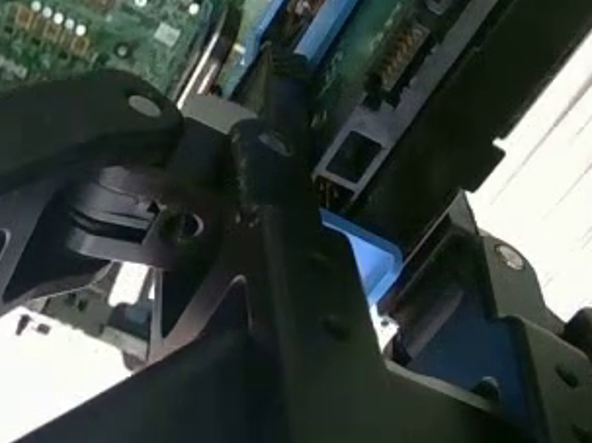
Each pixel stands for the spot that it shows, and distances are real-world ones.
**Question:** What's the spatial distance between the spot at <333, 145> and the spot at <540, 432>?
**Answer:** The Euclidean distance from the spot at <333, 145> to the spot at <540, 432> measures 57 millimeters.

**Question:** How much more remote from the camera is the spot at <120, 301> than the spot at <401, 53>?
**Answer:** The spot at <120, 301> is farther from the camera than the spot at <401, 53> by 321 millimeters.

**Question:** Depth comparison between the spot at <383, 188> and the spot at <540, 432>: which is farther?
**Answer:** Between the spot at <383, 188> and the spot at <540, 432>, the greater distance from the camera belongs to the spot at <383, 188>.

